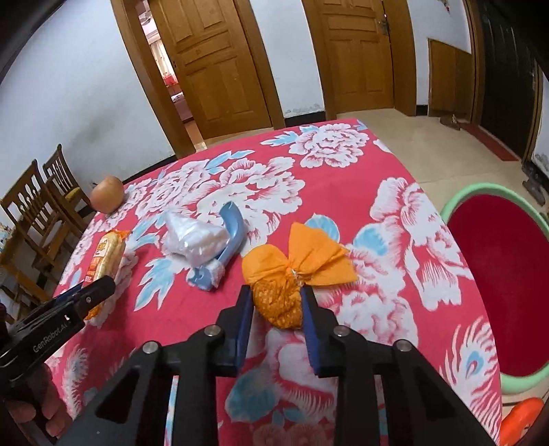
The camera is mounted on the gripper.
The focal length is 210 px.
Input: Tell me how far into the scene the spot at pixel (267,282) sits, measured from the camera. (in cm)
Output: Around 11.7 centimetres
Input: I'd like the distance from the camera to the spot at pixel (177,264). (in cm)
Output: Around 17.7 centimetres
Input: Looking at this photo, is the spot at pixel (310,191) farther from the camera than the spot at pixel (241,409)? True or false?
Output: True
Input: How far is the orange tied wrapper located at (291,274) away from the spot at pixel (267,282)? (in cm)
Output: Around 1.6 centimetres
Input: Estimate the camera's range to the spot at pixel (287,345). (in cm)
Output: Around 11.4 centimetres
